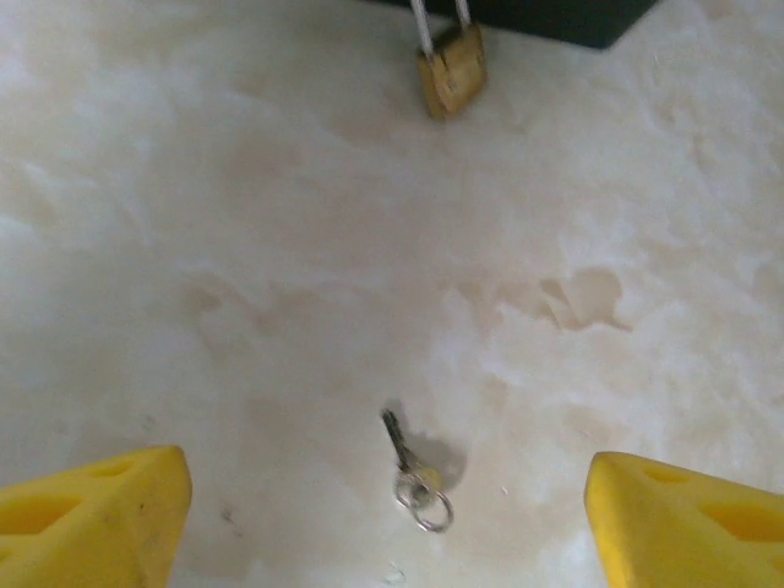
How far away is the padlock at (453, 72) from the hand's fingertips?
Answer: about 147 mm
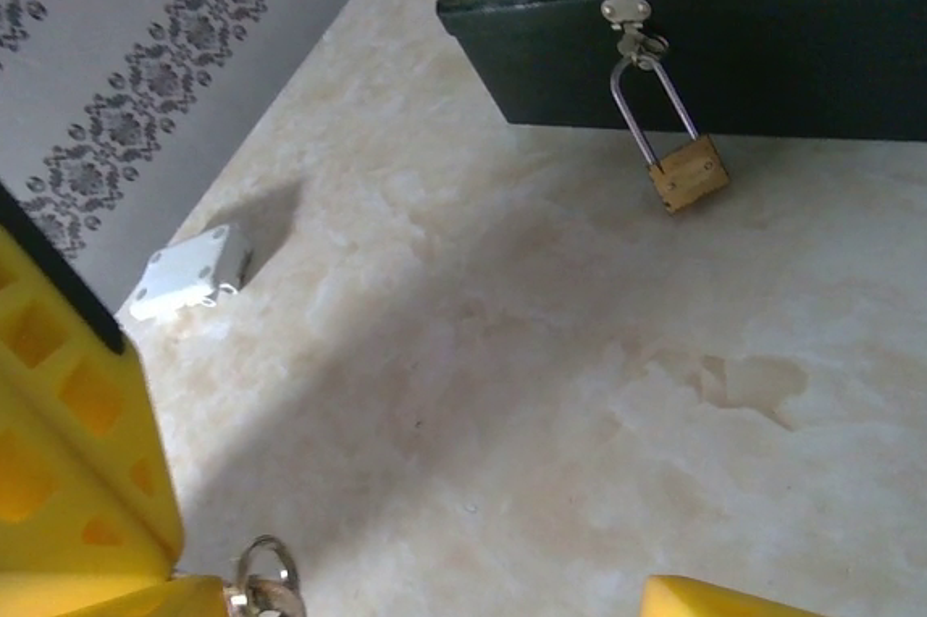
How far away is the dark box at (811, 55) from the hand's fingertips?
Answer: about 262 mm
